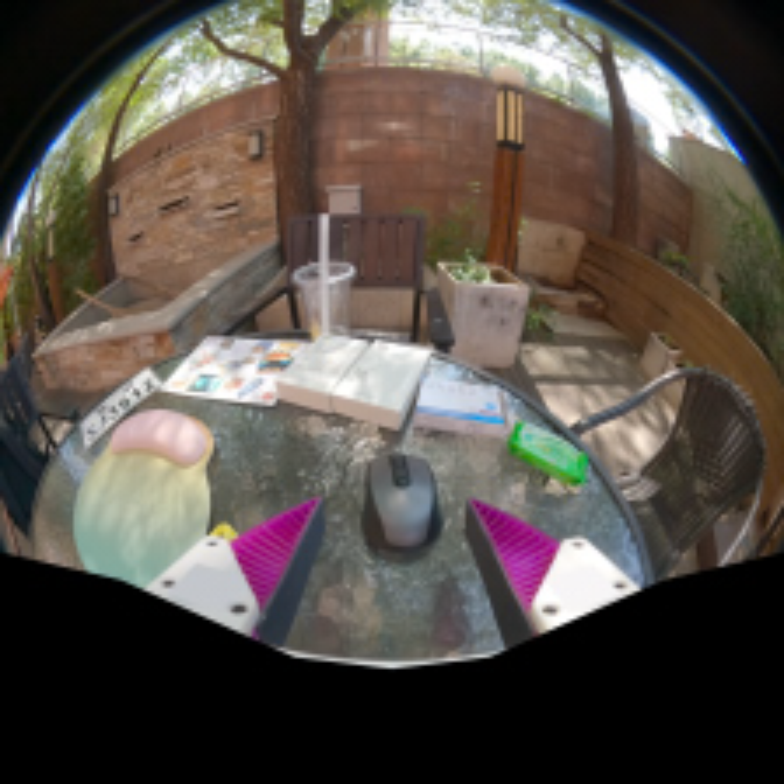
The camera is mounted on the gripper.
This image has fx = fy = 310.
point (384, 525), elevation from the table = 2.7 cm
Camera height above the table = 23.3 cm
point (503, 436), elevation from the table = 0.0 cm
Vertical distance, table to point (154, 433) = 2.5 cm
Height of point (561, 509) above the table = 0.0 cm
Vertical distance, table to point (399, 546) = 1.6 cm
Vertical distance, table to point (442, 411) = 1.6 cm
